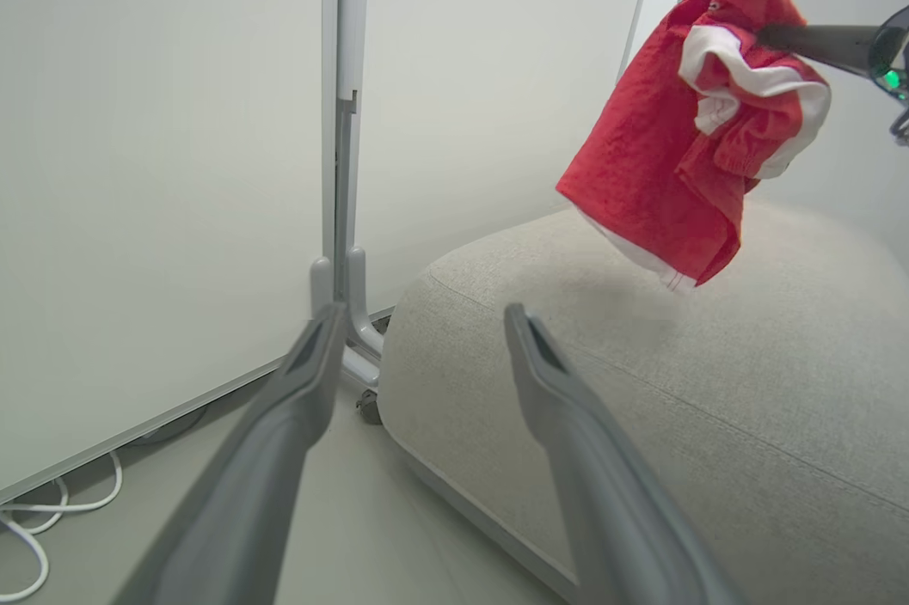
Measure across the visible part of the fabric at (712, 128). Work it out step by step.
Actual span ≈ 13.4 cm
Endpoints: (626, 70), (779, 174)
Span in pixels = √((779 - 626)² + (174 - 70)²) = 185 px
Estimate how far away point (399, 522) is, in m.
0.56
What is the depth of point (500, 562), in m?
0.52
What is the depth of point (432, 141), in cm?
79.8
